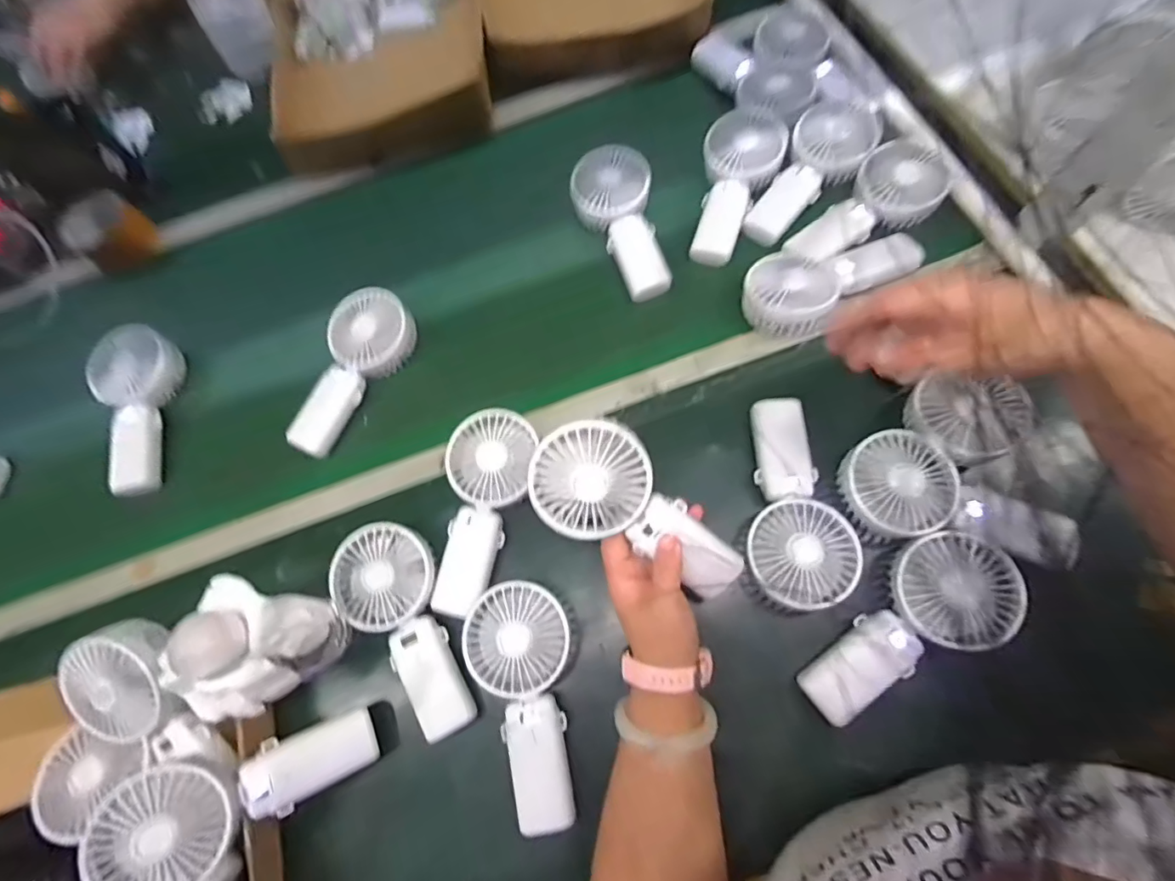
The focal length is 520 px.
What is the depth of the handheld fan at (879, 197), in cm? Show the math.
Endpoints: (929, 147), (819, 261)
Actual span: about 17.1 cm
Span in pixels = sqrt((929 - 819)^2 + (261 - 147)^2) = 158 px
Depth = focal length * actual span / span in pixels = 520 * 17.1 / 158 = 56.3 cm
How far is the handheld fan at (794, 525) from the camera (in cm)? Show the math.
Endpoints: (753, 404), (840, 603)
Actual span: about 19.3 cm
Span in pixels = sqrt((840 - 753)^2 + (603 - 404)^2) = 217 px
Depth = focal length * actual span / span in pixels = 520 * 19.3 / 217 = 46.2 cm
